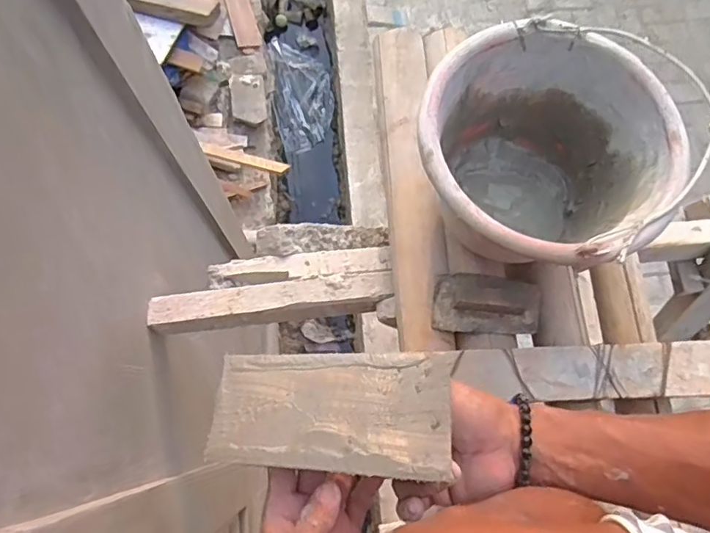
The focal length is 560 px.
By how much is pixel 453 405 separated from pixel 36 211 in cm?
35.3

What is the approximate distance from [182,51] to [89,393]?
1556 mm

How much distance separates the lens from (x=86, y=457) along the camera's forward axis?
493 mm

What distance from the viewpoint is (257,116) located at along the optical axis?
2004 millimetres

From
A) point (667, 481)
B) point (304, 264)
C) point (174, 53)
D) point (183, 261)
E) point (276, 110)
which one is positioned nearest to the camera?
point (667, 481)

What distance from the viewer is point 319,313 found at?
70.3 centimetres

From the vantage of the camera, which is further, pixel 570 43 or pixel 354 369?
pixel 570 43

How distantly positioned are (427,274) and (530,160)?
0.193 metres

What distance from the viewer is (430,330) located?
0.622 meters

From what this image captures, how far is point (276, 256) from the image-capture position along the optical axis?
70.8cm

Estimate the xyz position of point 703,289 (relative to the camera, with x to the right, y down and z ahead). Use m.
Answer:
(0.461, 0.031, 0.745)

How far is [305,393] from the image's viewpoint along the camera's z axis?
0.394 metres

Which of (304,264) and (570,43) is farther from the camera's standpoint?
(304,264)

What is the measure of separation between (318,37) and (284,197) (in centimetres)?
77.6

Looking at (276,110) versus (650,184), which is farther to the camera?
(276,110)

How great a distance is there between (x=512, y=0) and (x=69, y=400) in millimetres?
2296

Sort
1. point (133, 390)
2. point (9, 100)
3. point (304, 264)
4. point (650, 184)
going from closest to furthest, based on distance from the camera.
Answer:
point (9, 100) → point (650, 184) → point (133, 390) → point (304, 264)

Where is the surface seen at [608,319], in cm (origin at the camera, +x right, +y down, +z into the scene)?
(29.6, 6.2, 65.6)

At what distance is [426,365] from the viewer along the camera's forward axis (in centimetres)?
39.2

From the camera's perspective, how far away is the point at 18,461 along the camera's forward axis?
0.391 meters

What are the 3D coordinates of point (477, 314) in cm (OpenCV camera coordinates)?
(13.5, 5.3, 62.1)

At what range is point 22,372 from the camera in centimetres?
40.1

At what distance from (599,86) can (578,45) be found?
0.049 metres
